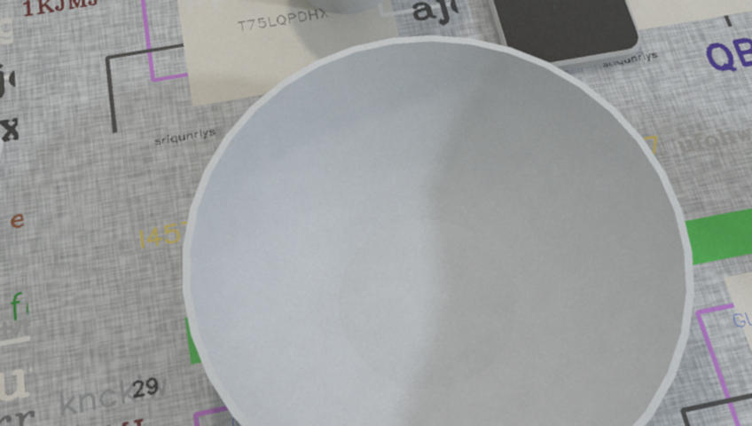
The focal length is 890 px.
depth from camera for the spot at pixel column 3, row 351 Around 15.4 inches.
Of the spot at pixel column 639, row 123 and the spot at pixel column 332, row 414, is the latter farther from the camera? no
Length of the straight line joining the spot at pixel column 3, row 351 and the bowl located at column 436, row 248? My estimate is 7.8 inches.
How far back from the lens is the bowl located at column 436, row 248? Roughly 16.1 inches from the viewpoint.
Could you work out the distance between the spot at pixel column 639, row 123 and the spot at pixel column 182, row 303? They're about 9.3 inches apart.
What is the Euclidean distance between the spot at pixel column 332, row 414 and the spot at pixel column 301, row 351? About 1.2 inches.
Checking: how far is the spot at pixel column 592, row 73 from the spot at pixel column 33, row 285? About 11.4 inches.
